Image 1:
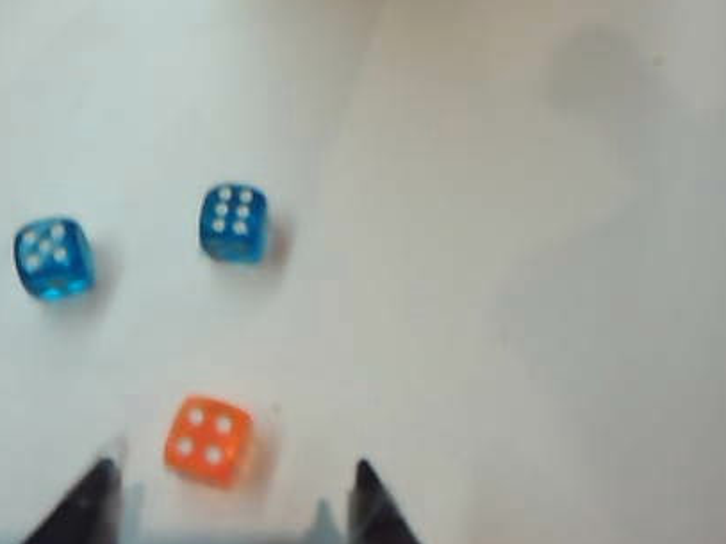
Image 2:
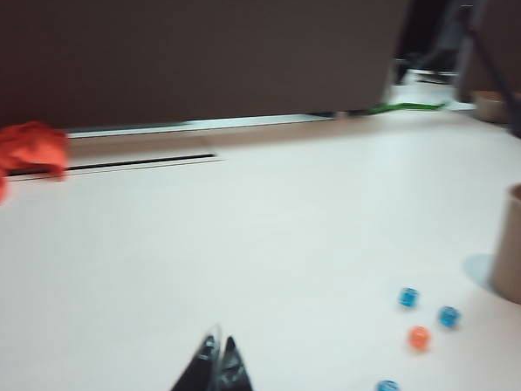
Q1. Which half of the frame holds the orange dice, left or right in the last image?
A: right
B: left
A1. A: right

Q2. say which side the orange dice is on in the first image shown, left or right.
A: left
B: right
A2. A: left

